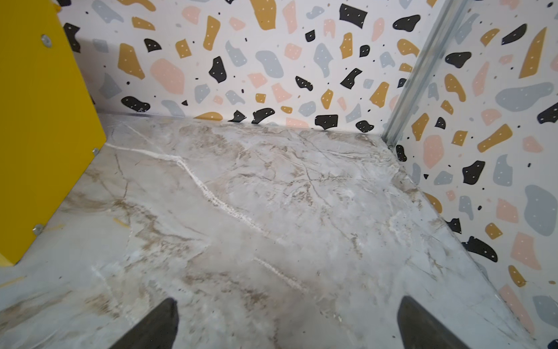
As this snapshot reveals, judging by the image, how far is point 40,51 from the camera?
9.63 inches

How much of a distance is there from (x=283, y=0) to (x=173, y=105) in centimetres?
27.5

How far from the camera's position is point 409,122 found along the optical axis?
508 millimetres

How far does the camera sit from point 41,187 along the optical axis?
9.67 inches

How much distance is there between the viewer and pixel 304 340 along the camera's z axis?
202 millimetres

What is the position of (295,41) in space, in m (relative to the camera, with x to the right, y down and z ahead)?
(0.032, -0.230, 0.419)

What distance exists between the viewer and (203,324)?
0.202m

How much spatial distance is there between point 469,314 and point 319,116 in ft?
1.331

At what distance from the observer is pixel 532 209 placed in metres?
0.286

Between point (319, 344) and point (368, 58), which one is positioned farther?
point (368, 58)

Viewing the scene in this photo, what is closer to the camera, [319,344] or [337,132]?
[319,344]

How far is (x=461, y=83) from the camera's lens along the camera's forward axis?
1.287 ft

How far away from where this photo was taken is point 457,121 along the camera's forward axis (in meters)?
0.396

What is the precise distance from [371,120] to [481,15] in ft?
0.790

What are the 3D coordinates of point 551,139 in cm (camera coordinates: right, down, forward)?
(35.0, -4.2, 27.2)

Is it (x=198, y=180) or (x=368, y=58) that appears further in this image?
(x=368, y=58)

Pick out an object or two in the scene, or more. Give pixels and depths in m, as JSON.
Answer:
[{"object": "shelf", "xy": [25, 121], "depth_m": 0.228}]

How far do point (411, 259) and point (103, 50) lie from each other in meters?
0.571
